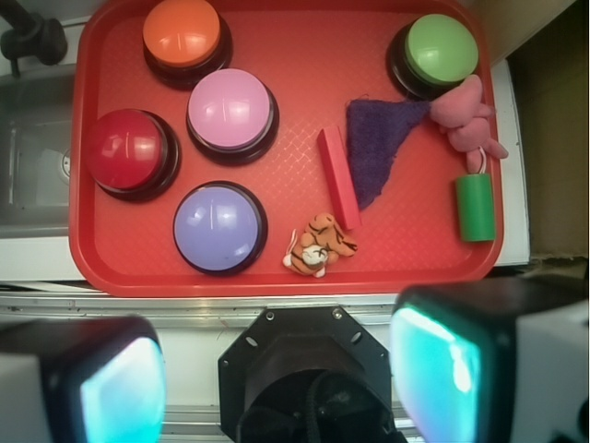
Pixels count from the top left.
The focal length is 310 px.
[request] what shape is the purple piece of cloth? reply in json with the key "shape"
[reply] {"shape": "roughly triangular"}
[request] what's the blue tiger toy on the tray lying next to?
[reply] the tiger toy is actually orange, not blue, and it's lying near the bottom end of the long red block.
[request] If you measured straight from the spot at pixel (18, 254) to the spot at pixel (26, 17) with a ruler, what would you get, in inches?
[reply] 9.1 inches
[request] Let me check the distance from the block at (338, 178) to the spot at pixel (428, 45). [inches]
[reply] 5.9 inches
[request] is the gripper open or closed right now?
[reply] the gripper is open, with a wide gap between its two fingers.
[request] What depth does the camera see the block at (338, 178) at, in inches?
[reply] 10.3 inches
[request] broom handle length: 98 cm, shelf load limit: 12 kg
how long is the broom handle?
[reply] the broom handle is 98 cm long.
